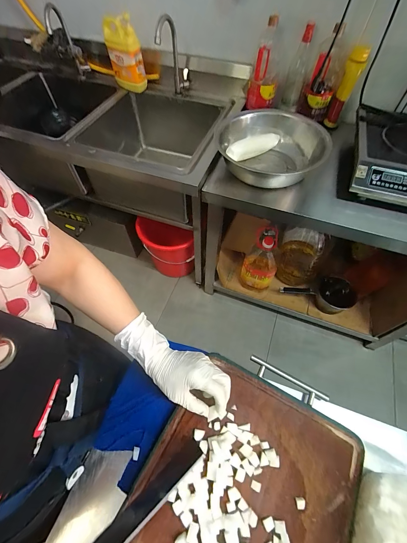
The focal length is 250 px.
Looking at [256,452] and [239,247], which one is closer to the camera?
[256,452]

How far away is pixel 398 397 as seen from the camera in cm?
115.6

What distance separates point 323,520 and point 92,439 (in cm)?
35.5

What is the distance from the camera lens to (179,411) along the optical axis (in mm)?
426

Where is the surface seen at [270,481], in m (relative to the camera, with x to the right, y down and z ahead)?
(0.101, 0.317, 0.376)

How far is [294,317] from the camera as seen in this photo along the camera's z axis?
4.353ft

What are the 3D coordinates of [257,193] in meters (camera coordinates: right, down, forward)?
(0.175, -0.253, 0.806)

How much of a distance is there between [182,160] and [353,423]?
1291 millimetres

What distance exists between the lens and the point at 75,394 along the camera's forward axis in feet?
1.177

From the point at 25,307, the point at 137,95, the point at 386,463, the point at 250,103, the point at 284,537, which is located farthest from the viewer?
the point at 137,95

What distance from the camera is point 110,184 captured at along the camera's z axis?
989 mm

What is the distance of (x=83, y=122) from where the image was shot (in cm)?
90.3

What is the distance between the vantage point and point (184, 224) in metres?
1.048

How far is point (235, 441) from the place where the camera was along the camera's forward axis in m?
0.400

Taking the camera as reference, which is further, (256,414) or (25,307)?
(256,414)

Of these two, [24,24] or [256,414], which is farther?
[24,24]

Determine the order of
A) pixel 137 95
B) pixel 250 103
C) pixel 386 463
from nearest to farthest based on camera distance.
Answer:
pixel 386 463 < pixel 250 103 < pixel 137 95

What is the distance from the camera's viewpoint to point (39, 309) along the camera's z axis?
0.766 feet

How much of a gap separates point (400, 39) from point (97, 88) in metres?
1.258

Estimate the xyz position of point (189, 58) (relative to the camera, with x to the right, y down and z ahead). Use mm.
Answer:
(-59, -897, 1048)

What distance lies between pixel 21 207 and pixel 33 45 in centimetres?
144.8

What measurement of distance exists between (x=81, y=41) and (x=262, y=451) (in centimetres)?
168.0

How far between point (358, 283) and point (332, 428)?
957 millimetres
